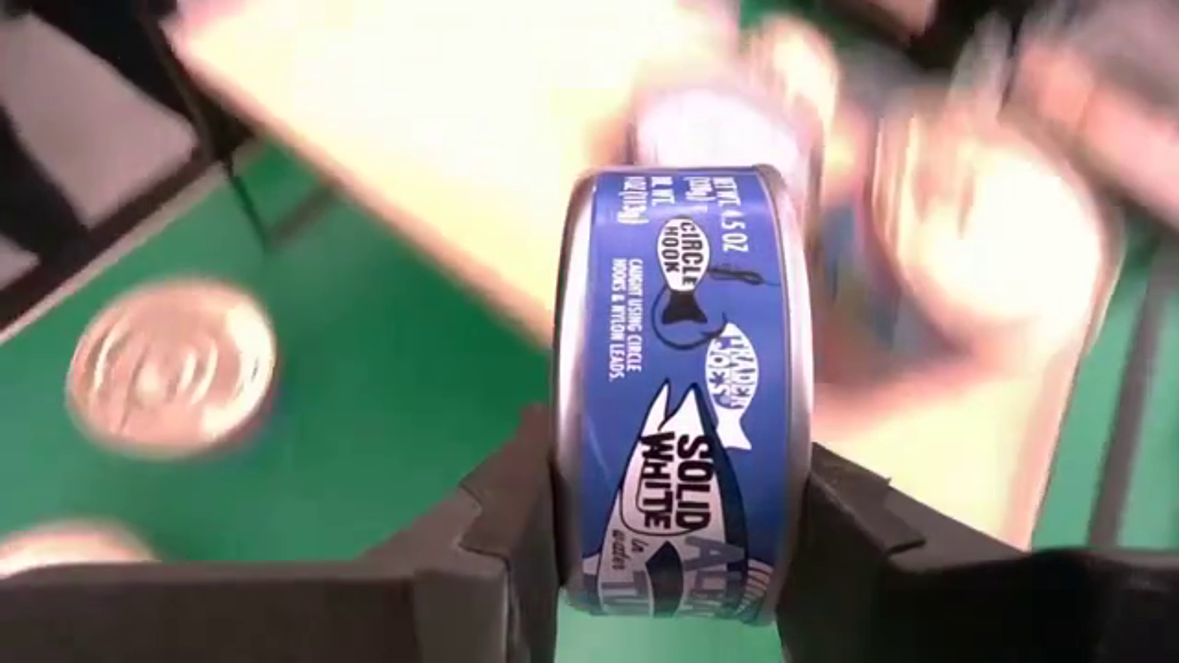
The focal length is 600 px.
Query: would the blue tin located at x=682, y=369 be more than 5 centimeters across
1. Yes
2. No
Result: 2
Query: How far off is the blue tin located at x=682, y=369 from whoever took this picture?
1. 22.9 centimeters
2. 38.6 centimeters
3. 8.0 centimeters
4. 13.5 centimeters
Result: 3
